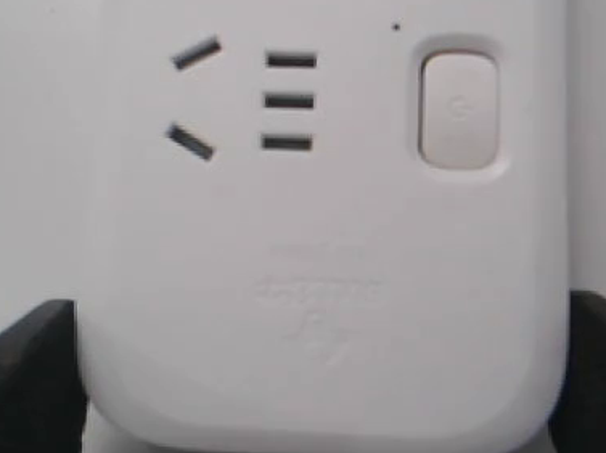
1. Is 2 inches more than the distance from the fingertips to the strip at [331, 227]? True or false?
true
